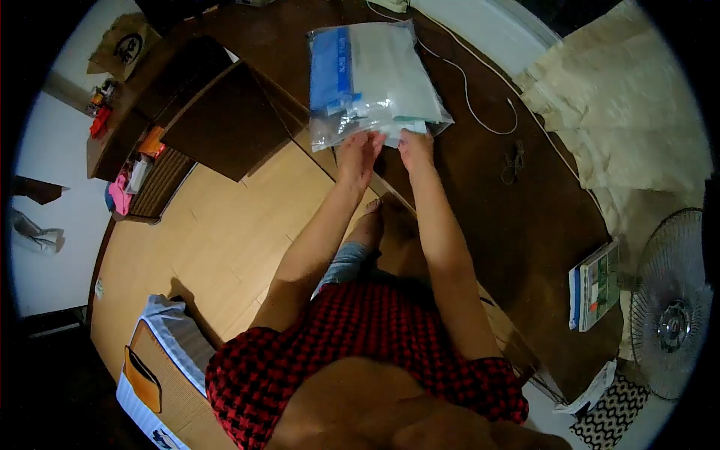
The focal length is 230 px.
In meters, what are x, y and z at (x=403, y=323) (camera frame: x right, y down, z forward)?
(0.053, 0.129, 0.303)

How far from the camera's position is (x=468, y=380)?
0.637ft

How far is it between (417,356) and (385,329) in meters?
0.077

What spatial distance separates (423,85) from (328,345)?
0.500 m

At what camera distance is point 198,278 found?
45.75 inches

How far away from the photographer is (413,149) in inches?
16.05

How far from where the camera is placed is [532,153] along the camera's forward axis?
595 millimetres

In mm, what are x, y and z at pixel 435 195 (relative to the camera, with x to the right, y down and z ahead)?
(121, -61, 384)

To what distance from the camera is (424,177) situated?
15.47 inches

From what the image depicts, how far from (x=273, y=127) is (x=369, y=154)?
28.91 inches

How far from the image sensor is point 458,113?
477 millimetres

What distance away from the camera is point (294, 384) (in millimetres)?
182

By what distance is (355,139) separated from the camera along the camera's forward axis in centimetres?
40.0

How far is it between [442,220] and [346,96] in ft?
1.020

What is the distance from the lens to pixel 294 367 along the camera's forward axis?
0.200 metres

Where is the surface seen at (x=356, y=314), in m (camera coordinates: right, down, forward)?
(-0.014, 0.122, 0.324)
